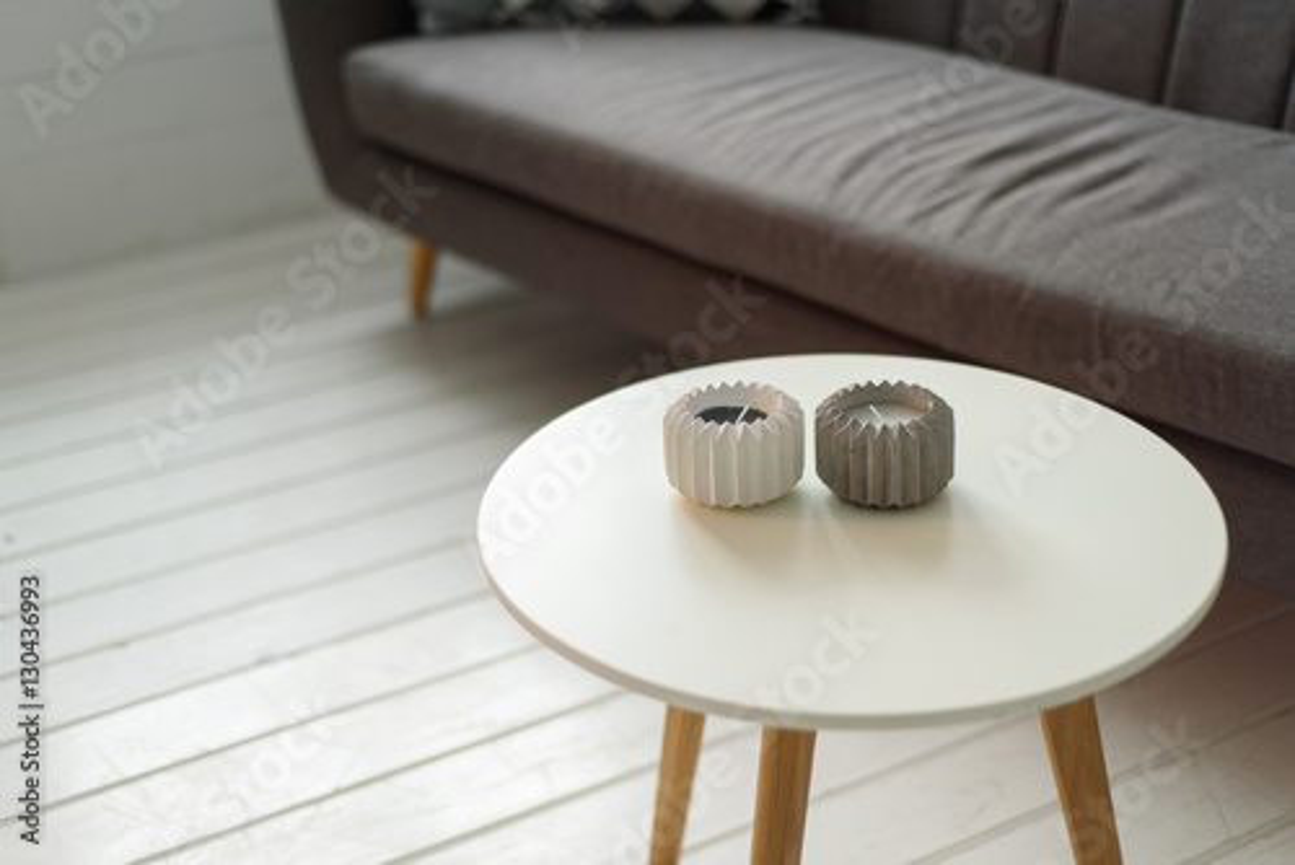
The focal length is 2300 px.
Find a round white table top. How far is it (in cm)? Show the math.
Position in the image: (855, 578)
Opposite edges: (483, 558), (1223, 558)
Size in pixels = 1223 − 483 = 740 px
Physical size ≈ 49.5 cm
Distance from the camera = focal length × physical size ÷ size in pixels = 2300 × 49.5 ÷ 740 = 153.9 cm
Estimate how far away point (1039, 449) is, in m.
1.651
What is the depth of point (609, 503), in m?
1.632
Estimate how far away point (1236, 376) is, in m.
1.816
